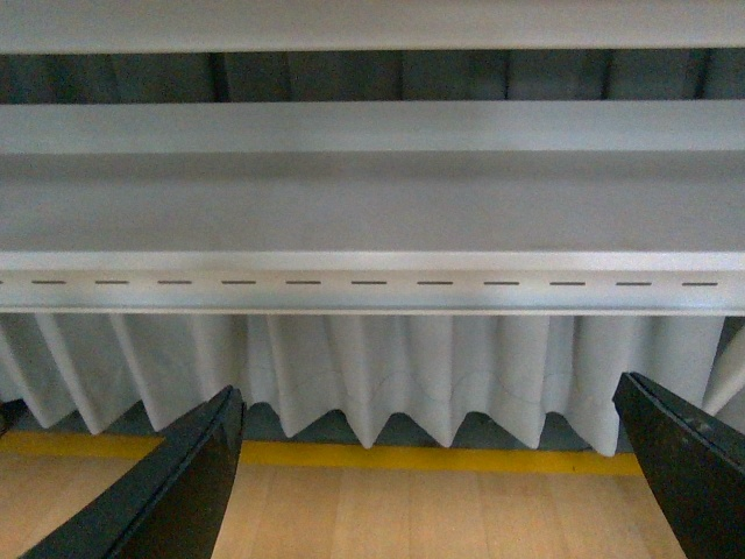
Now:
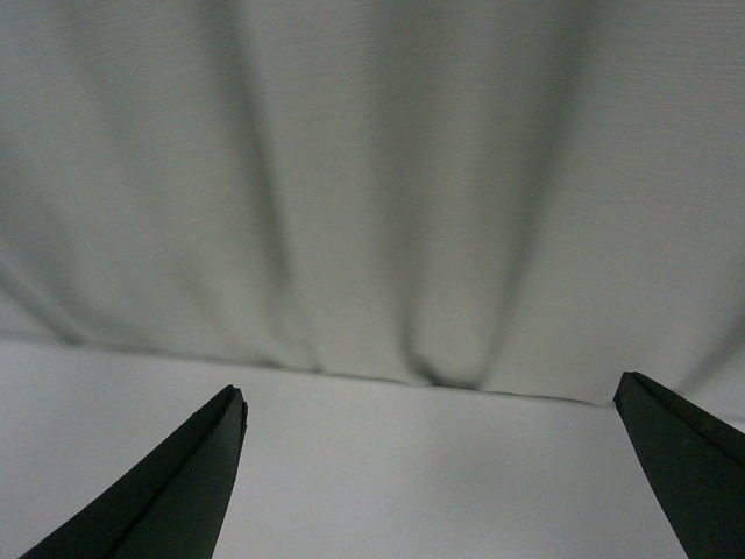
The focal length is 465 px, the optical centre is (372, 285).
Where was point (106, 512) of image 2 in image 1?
on the gripper
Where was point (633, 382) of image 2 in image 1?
on the gripper
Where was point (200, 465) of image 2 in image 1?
on the gripper
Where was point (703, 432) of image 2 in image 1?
on the gripper
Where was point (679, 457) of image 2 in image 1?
on the gripper
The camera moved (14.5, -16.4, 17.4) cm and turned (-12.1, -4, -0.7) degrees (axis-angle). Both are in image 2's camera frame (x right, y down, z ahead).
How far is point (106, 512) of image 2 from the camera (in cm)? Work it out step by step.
Same point in image 1: it moves with the camera, so can't triangulate
Estimated depth ≈ 6.6 cm
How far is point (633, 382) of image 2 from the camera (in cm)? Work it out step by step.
Same point in image 1: it moves with the camera, so can't triangulate
Estimated depth ≈ 9.5 cm
